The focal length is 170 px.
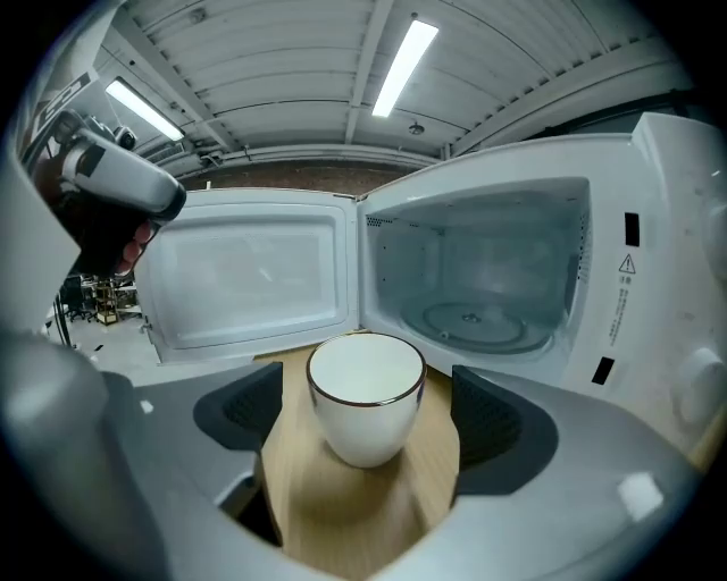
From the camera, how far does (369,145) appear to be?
2.58 m

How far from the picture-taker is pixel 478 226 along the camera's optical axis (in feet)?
1.17

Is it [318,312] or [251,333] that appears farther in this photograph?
[318,312]

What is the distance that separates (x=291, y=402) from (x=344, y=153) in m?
3.22

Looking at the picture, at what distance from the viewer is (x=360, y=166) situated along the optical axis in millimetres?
2669

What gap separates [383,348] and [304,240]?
0.21 meters

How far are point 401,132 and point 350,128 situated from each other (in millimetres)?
852

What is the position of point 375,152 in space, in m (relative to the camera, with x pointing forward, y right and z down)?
(2.415, 0.180, -2.222)

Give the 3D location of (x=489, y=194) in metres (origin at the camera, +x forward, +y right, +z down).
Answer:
(0.133, 0.120, -0.089)

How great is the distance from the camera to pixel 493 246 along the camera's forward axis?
341 mm

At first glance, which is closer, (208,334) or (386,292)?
(208,334)

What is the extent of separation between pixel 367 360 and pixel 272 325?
193 mm

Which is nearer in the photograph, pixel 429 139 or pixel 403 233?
pixel 403 233

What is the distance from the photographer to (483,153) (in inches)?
4.46

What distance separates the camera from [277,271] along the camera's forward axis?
0.780 feet

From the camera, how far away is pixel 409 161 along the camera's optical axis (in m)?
2.59

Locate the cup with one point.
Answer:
[365, 396]

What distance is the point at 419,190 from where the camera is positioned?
0.18m
